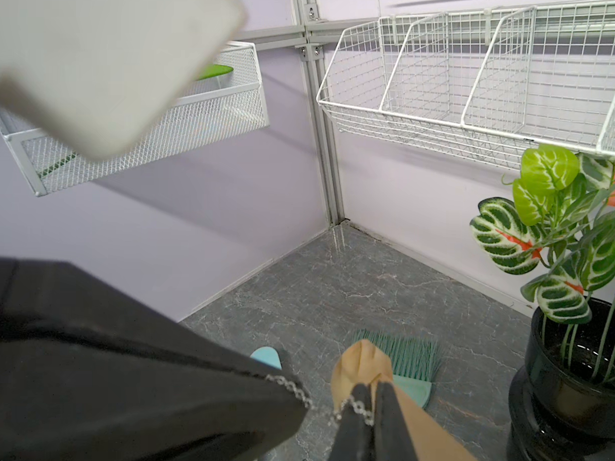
### What's the distance from my viewpoint to the point at [73, 223]? Answer in a sentence.
The point at [73, 223] appears at a camera distance of 55 centimetres.

### Is the distance from the camera to the point at [220, 264] greater than the distance to the point at [591, 423]?
Yep.

### Which object has the greater depth, the point at [603, 433] or the point at [403, 216]? Answer in a sentence.
In terms of distance to the camera, between the point at [603, 433] and the point at [403, 216] the larger belongs to the point at [403, 216].

### Range to the point at [274, 75]? Answer in a sentence.
The image puts the point at [274, 75] at a depth of 64 centimetres.

### what depth is the point at [55, 367] at
Answer in a sentence.
The image puts the point at [55, 367] at a depth of 7 centimetres.

